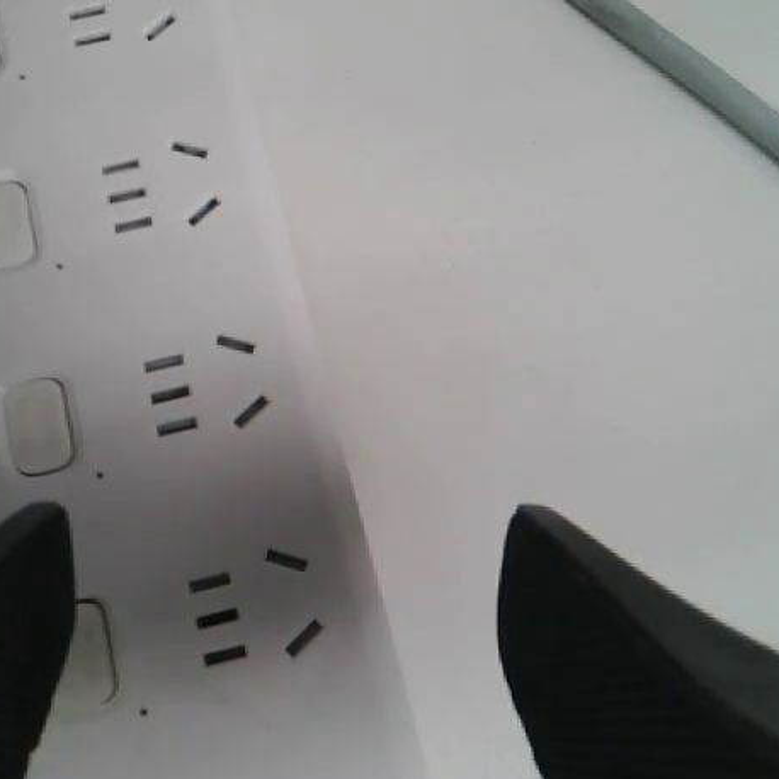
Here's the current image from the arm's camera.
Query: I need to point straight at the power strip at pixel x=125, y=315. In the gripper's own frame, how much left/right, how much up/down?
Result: Left: 3.1 cm and up: 2.7 cm.
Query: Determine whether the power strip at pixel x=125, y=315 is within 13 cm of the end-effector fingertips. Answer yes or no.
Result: Yes.
